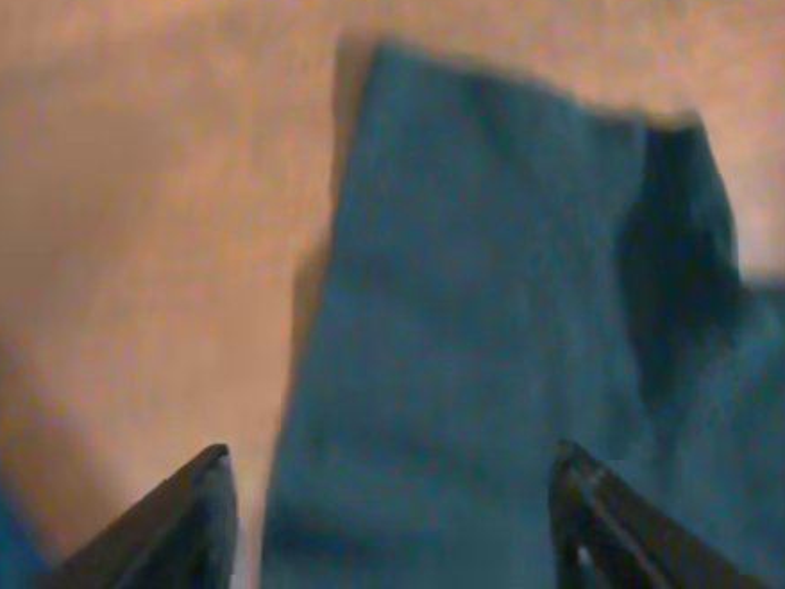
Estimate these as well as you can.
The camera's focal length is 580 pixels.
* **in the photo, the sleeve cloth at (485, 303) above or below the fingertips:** above
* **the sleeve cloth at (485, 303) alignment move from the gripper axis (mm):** right by 30; down by 24
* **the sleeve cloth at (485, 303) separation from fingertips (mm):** 105
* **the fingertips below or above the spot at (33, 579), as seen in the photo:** above
